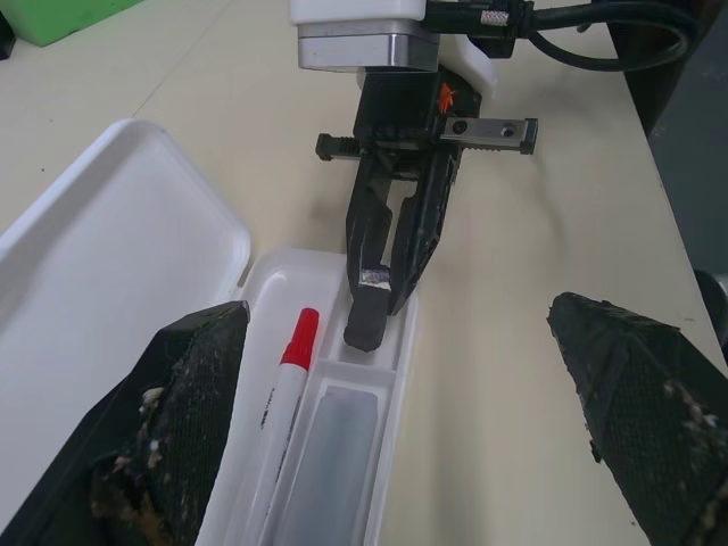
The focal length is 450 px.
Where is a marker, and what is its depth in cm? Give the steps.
Position in the image: (281, 408)
Edge pixels: (261, 422), (290, 431)
Span in pixels = √((290 - 261)² + (431 - 422)²) = 30 px
Real span ≈ 1.4 cm
Depth = focal length · real span / span in pixels = 450 · 1.4 / 30 = 21.0 cm
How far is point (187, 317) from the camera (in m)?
0.09
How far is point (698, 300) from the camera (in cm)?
22.5
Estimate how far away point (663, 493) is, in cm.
6.5
